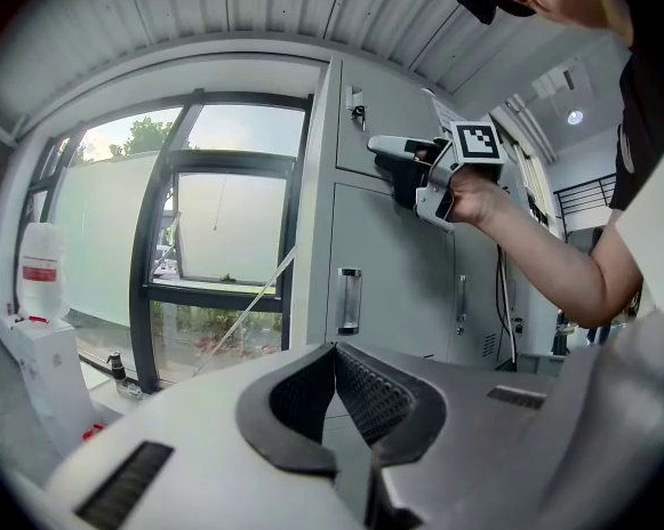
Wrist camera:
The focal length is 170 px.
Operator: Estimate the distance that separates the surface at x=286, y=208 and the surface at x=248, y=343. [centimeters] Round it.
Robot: 116 centimeters
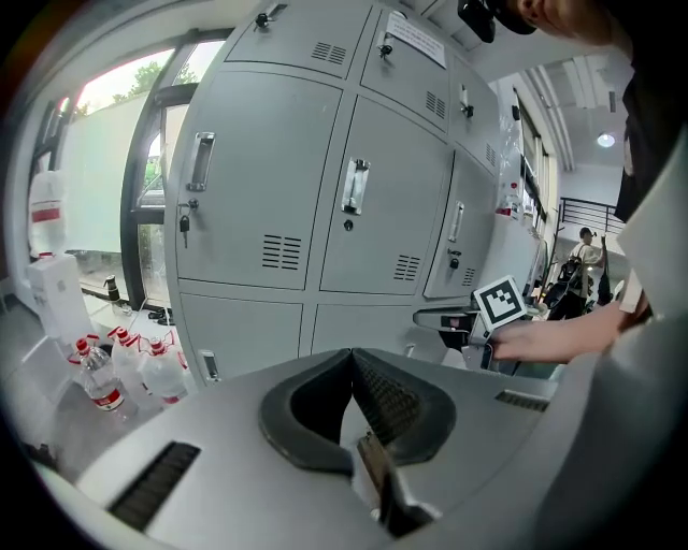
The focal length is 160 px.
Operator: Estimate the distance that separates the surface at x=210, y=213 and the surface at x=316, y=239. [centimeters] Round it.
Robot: 20 centimeters
